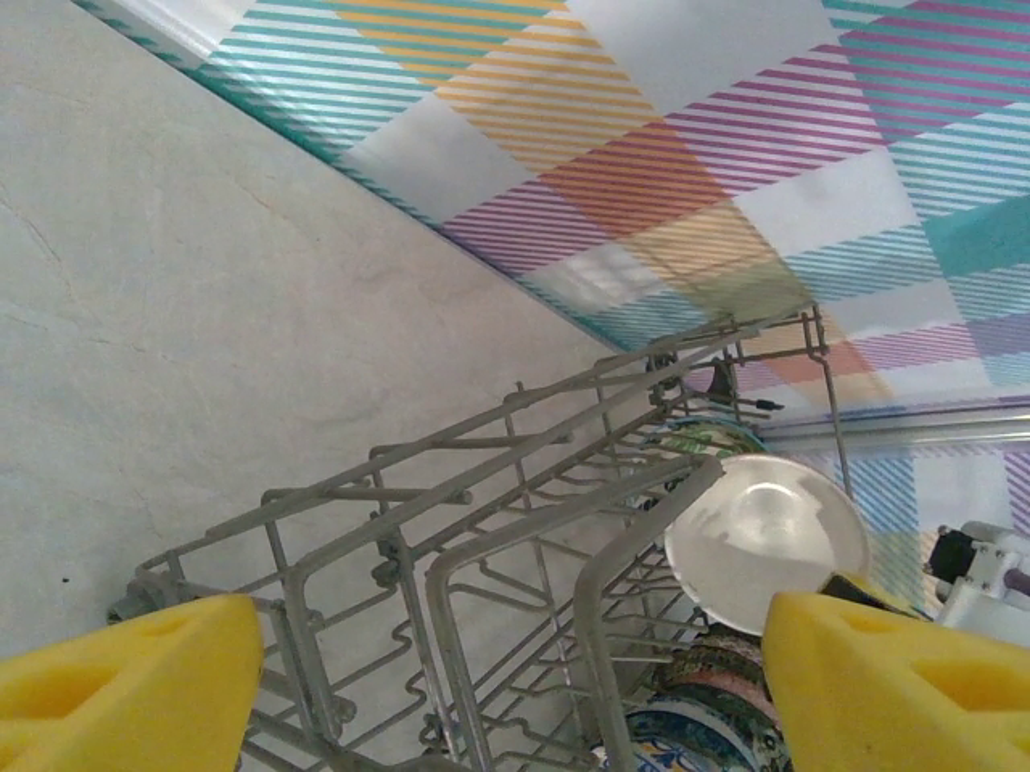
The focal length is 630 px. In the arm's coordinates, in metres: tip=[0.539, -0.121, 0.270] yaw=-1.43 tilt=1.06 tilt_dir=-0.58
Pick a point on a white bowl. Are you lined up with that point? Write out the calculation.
White bowl: pixel (774, 526)
Spot straight below the gripper: (38, 585)
Offset right in the picture ≈ 0.343 m
Offset up in the picture ≈ 0.025 m
Picture right, in the arm's axes = (cos(yaw), sin(yaw)) = (cos(-1.43), sin(-1.43)) = (0.140, -0.990)
Picture up, in the arm's axes = (-sin(yaw), cos(yaw)) = (0.990, 0.140)
Move = offset right × picture right + offset up × picture up = 0.343 × (0.140, -0.990) + 0.025 × (0.990, 0.140) = (0.073, -0.336) m
Goal = tip + move = (0.539, -0.121) + (0.073, -0.336) = (0.612, -0.457) m
Distance to move = √(0.073² + (-0.336)²) = 0.344 m
Lined up (within 0.02 m)? 0.344 ≥ 0.02, so no
